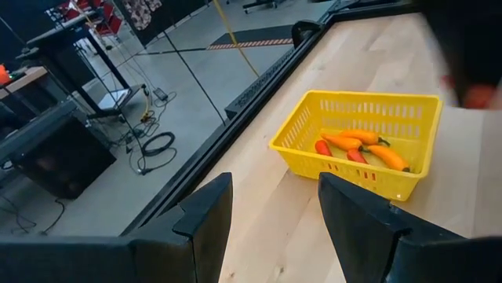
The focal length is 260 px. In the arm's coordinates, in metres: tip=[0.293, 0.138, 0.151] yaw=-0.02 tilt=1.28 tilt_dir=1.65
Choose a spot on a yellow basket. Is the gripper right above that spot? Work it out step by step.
Yellow basket: pixel (398, 115)
Where the gripper would land: below the picture
Error right in the picture ≈ 0.125 m
Error up in the picture ≈ 0.174 m
Picture right, in the arm's axes = (cos(yaw), sin(yaw)) = (cos(-0.02), sin(-0.02)) = (1.000, -0.020)
Picture up, in the arm's axes = (-sin(yaw), cos(yaw)) = (0.020, 1.000)
Move = error right × picture right + error up × picture up = 0.125 × (1.000, -0.020) + 0.174 × (0.020, 1.000) = (0.128, 0.171) m
New position = tip + move = (0.293, 0.138) + (0.128, 0.171) = (0.421, 0.309) m
Distance to move = √(0.128² + 0.171²) = 0.214 m
Lined up (within 0.02 m)? 0.214 ≥ 0.02, so no
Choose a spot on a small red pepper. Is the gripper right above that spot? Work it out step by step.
Small red pepper: pixel (356, 154)
Where the gripper would land: below the picture
Error right in the picture ≈ 0.070 m
Error up in the picture ≈ 0.154 m
Picture right, in the arm's axes = (cos(yaw), sin(yaw)) = (cos(-0.02), sin(-0.02)) = (1.000, -0.020)
Picture up, in the arm's axes = (-sin(yaw), cos(yaw)) = (0.020, 1.000)
Move = error right × picture right + error up × picture up = 0.070 × (1.000, -0.020) + 0.154 × (0.020, 1.000) = (0.073, 0.153) m
New position = tip + move = (0.293, 0.138) + (0.073, 0.153) = (0.366, 0.291) m
Distance to move = √(0.073² + 0.153²) = 0.170 m
Lined up (within 0.02 m)? 0.170 ≥ 0.02, so no
